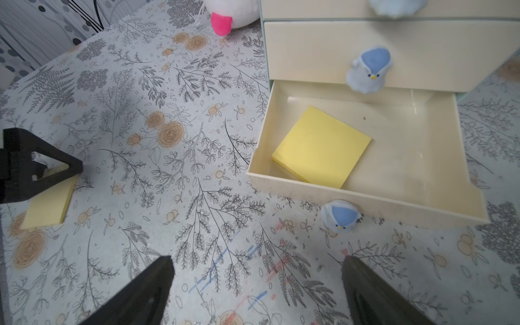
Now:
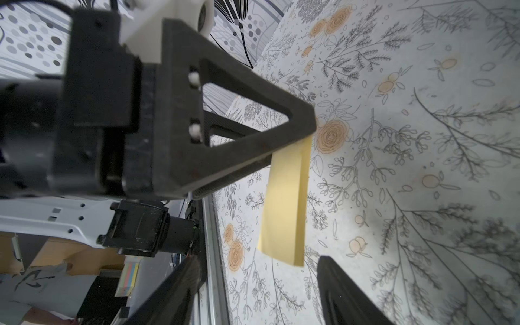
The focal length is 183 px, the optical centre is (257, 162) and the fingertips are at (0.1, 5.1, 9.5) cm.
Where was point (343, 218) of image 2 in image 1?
[166, 197]
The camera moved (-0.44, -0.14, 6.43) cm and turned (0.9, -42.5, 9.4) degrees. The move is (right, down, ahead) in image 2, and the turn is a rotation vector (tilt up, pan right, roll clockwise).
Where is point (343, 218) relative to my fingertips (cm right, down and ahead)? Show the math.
In image 1: (166, 197)
Lens distortion: small
Corrected for the turn = (166, 197) rotated by (-0.9, 42.5, -9.4) degrees = (316, 200)
Parallax in x = 316 - 343 = -27 px
Pixels from centre = 316 - 257 = 59 px
Depth = (focal length · move right - pixels from centre · move ahead) / parallax = (183 · (-0.44) - 59 · 6.43) / (-27) = (-80.52 - 379.37) / (-27) = -459.89 / (-27) = 17.0 cm
Right of the camera ≈ 8.0 cm
Down from the camera ≈ 4.8 cm
From the fingertips = (right, down, depth) - fingertips = (8.0, 4.8, 17.0) - (0.1, 5.1, 9.5) = (7.9, -0.3, 7.5) cm
Would closing now pinch that exact spot? no
